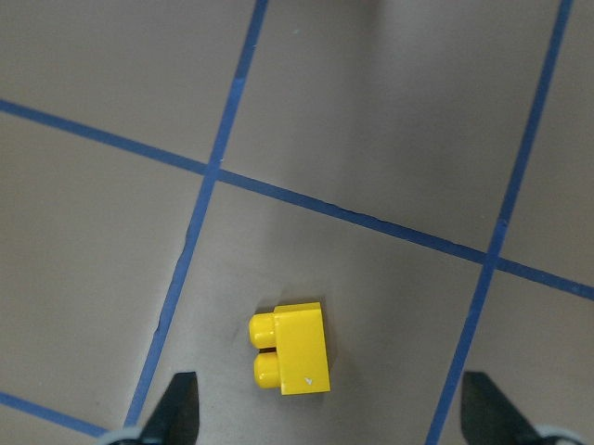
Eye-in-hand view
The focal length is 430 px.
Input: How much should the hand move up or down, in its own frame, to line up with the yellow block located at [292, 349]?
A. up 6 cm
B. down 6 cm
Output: B
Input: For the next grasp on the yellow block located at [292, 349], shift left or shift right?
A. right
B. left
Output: B
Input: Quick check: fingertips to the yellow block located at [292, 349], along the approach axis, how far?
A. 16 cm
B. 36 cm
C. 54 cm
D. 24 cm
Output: A
